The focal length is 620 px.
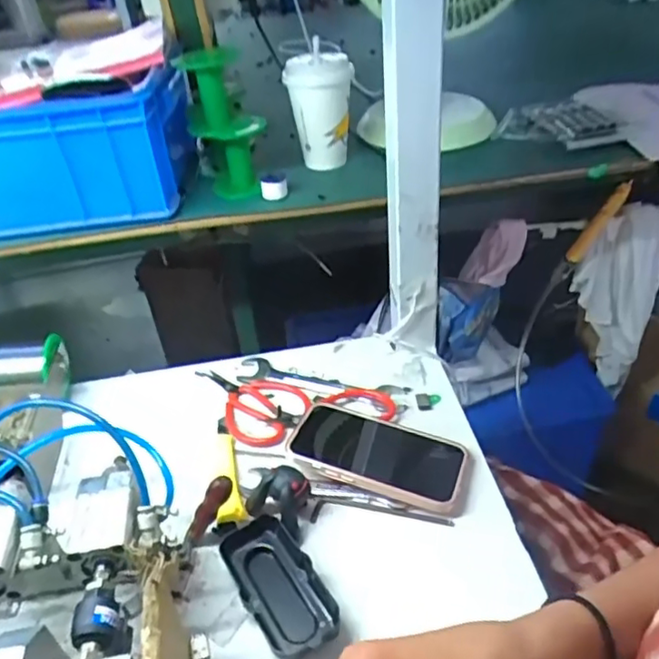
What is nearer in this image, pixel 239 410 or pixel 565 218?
pixel 239 410

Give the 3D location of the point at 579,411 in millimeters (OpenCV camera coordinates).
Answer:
(423, 139, 1041)

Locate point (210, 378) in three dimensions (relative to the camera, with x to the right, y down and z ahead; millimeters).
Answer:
(-127, 53, 655)

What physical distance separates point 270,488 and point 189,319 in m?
1.20

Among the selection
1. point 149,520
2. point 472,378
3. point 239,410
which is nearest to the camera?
point 149,520

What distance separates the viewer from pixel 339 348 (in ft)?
2.21

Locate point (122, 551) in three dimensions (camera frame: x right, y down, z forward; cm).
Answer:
(-13.0, 13.9, 38.6)

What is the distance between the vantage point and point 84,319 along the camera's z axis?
1.79m

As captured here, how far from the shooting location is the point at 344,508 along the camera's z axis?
20.04 inches

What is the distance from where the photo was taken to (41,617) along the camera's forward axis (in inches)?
18.21

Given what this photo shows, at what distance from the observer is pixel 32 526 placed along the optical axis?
0.41m

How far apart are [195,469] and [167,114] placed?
0.37 m

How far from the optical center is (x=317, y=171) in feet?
2.41

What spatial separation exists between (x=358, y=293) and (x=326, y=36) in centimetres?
52.8

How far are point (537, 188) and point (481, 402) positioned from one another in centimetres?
45.2

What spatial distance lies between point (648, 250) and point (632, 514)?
560 millimetres

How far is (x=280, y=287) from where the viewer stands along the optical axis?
1.31 m

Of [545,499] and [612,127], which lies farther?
[612,127]

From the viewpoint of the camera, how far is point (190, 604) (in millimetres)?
461

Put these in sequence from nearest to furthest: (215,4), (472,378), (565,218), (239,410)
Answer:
1. (239,410)
2. (565,218)
3. (472,378)
4. (215,4)

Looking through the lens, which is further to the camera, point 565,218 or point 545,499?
point 565,218

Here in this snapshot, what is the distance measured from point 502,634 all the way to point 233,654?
0.770ft

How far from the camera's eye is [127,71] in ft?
2.23
